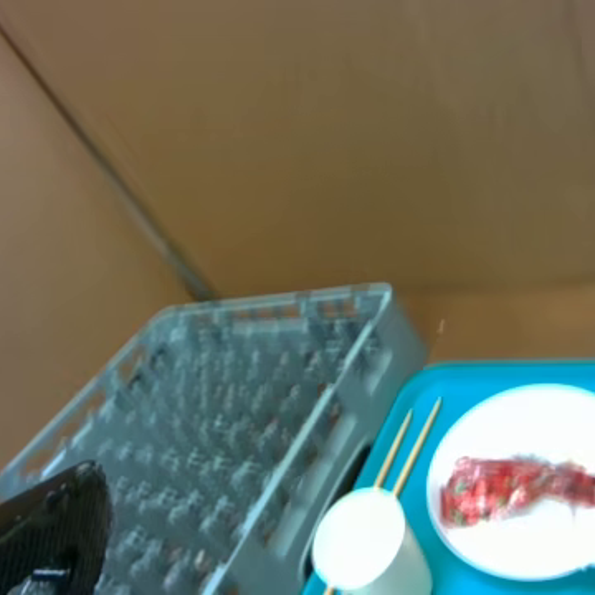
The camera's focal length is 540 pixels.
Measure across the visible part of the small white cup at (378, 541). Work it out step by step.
True size ≈ 7.9 cm
Endpoints: (314, 541), (415, 541)
Size in pixels = 415 - 314 = 101 px
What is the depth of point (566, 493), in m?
0.410
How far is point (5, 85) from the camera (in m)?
0.861
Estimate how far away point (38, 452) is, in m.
0.752
